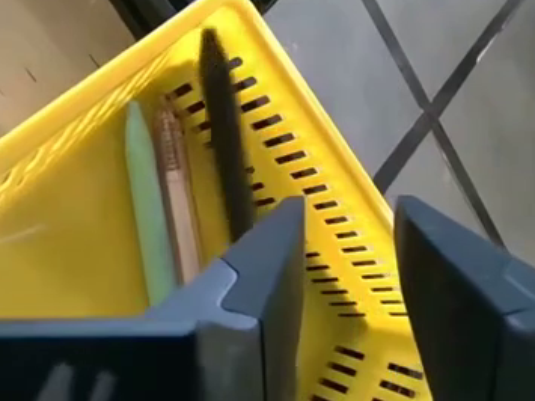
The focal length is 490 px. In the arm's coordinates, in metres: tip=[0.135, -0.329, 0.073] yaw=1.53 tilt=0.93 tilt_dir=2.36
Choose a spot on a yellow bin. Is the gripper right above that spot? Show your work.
Yellow bin: pixel (45, 235)
Where the gripper would land: (179, 232)
Gap right in the picture ≈ -0.041 m
Gap up in the picture ≈ -0.003 m
Picture right, in the arm's axes = (cos(yaw), sin(yaw)) = (cos(1.53), sin(1.53)) = (0.041, 0.999)
Picture up, in the arm's axes = (-sin(yaw), cos(yaw)) = (-0.999, 0.041)
Move = gap right × picture right + gap up × picture up = -0.041 × (0.041, 0.999) + (-0.003) × (-0.999, 0.041) = (0.001, -0.041) m
New position = tip + move = (0.135, -0.329) + (0.001, -0.041) = (0.136, -0.370) m
Distance to move = √(0.001² + (-0.041)²) = 0.041 m
Lined up (within 0.02 m)? 0.041 ≥ 0.02, so no
